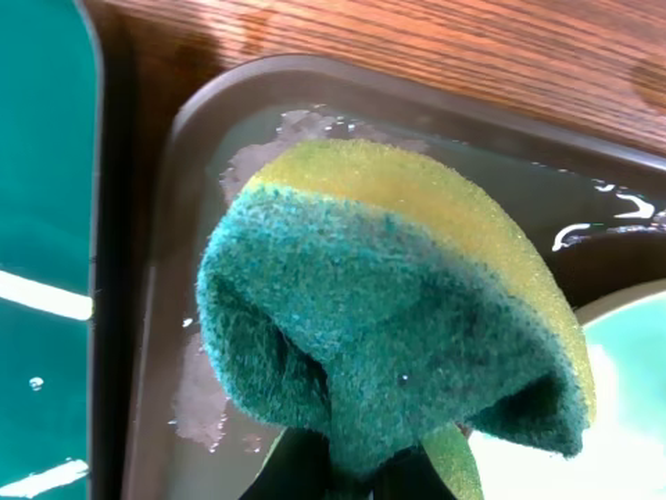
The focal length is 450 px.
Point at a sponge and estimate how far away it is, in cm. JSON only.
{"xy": [390, 331], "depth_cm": 6.8}
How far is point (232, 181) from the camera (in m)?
0.156
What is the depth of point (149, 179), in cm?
15.6
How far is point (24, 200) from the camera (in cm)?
15.4
